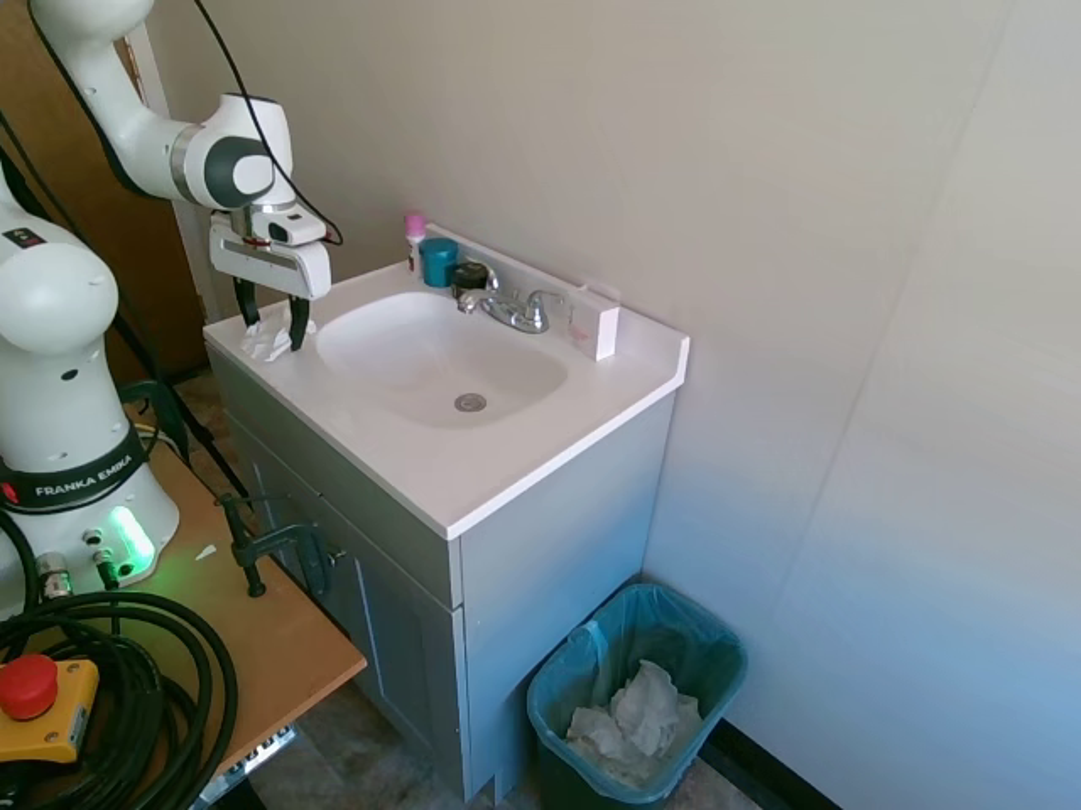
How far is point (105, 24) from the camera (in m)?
0.621
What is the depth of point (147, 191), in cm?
82.0
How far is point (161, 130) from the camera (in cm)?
78.5
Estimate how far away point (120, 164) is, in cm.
79.6
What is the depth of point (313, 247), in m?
0.917
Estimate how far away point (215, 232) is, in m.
0.962
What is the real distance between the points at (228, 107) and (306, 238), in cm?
17.7
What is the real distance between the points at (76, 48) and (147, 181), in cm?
16.2
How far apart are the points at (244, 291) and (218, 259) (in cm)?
5.7
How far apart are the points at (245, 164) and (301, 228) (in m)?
0.114
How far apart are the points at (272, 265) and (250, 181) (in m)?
0.149
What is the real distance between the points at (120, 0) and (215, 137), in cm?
17.7
